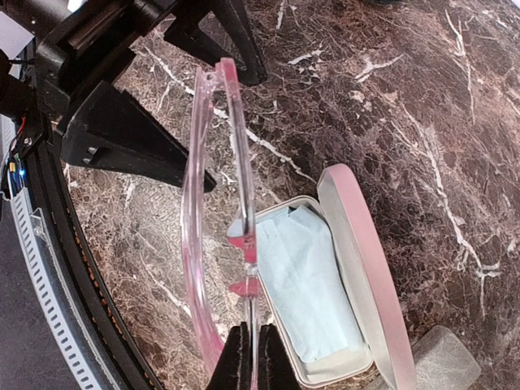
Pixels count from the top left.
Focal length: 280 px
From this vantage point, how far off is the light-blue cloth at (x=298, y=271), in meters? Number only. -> 0.227
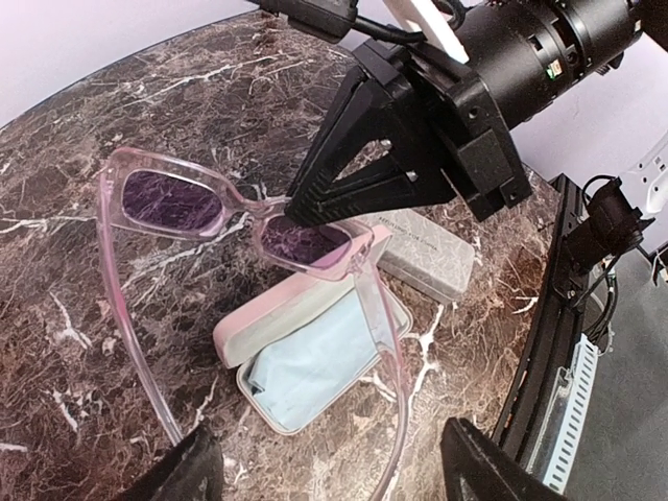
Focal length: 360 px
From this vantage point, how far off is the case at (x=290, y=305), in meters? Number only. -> 0.250
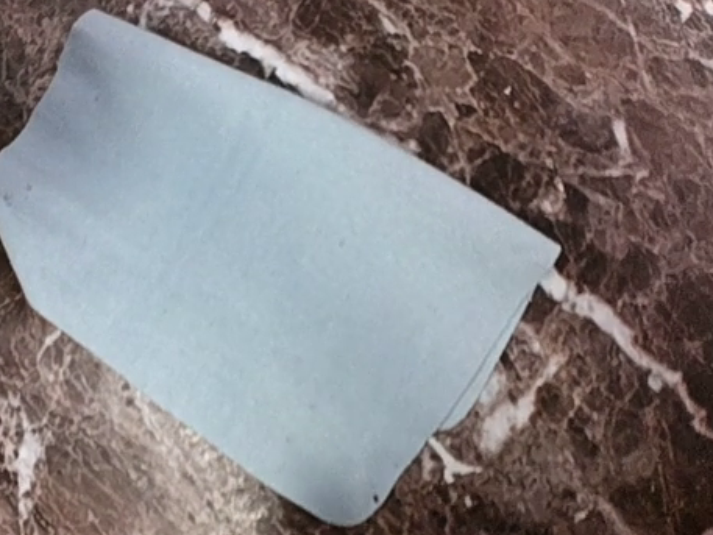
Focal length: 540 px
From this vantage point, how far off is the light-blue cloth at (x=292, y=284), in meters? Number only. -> 0.120
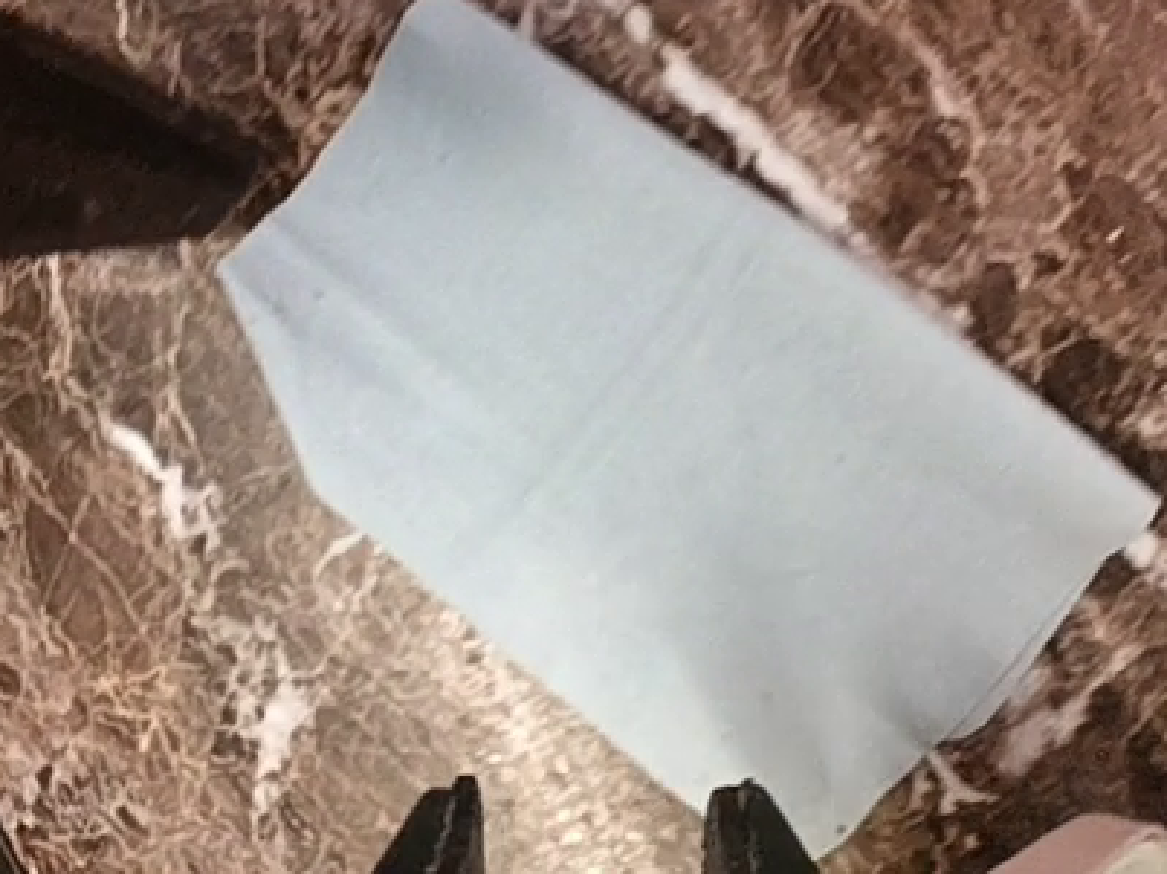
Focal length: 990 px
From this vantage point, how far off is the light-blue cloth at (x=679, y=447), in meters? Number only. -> 0.145
